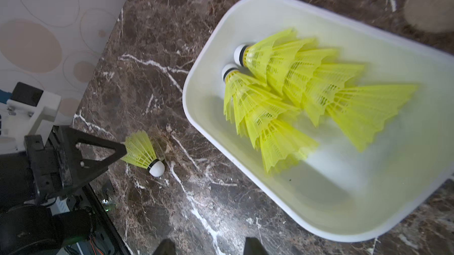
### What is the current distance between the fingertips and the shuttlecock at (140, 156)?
About 23.4 centimeters.

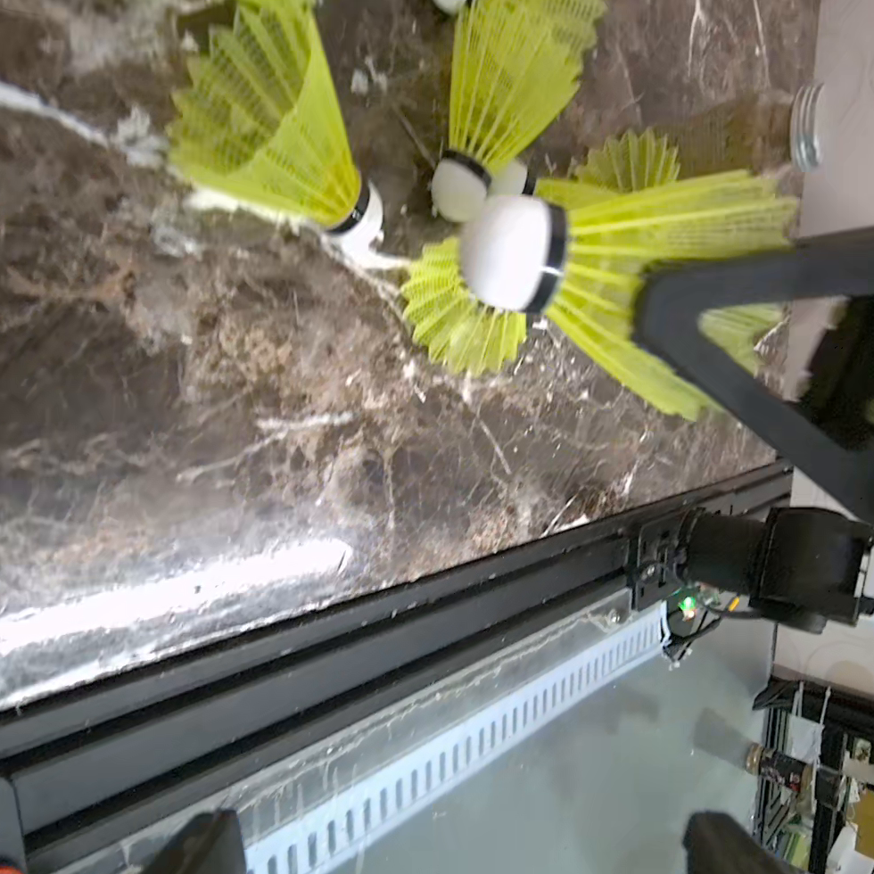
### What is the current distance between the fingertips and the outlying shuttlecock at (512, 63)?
About 28.8 centimeters.

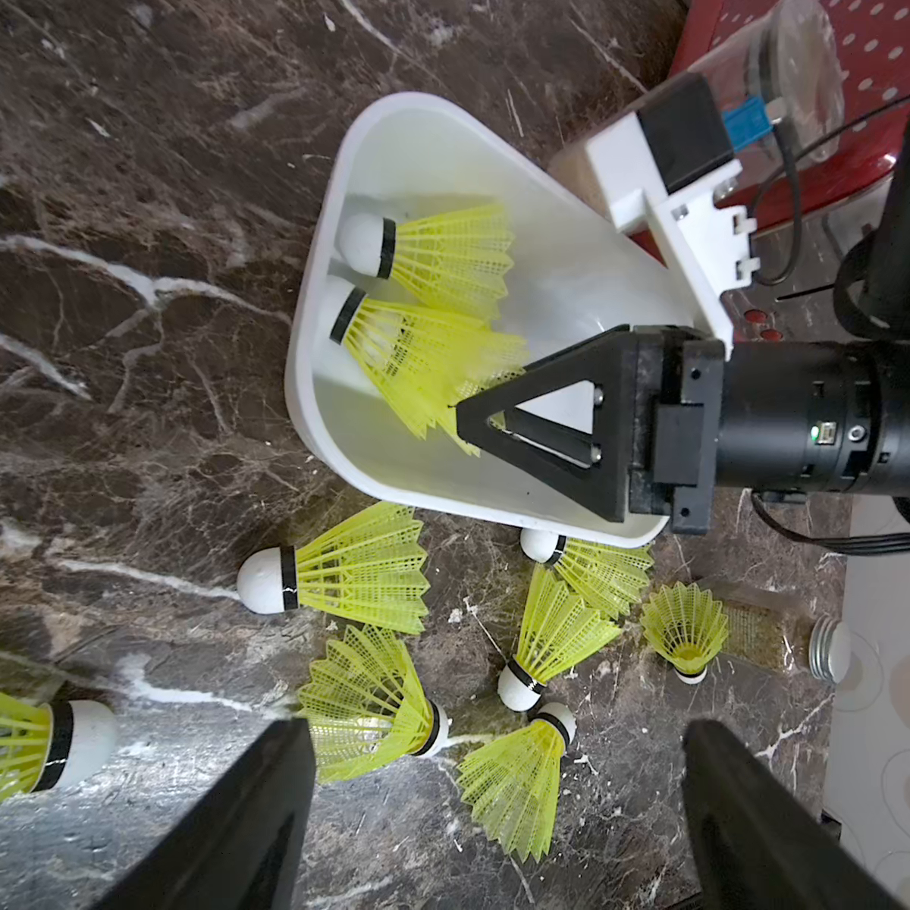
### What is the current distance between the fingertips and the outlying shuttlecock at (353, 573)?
About 14.1 centimeters.

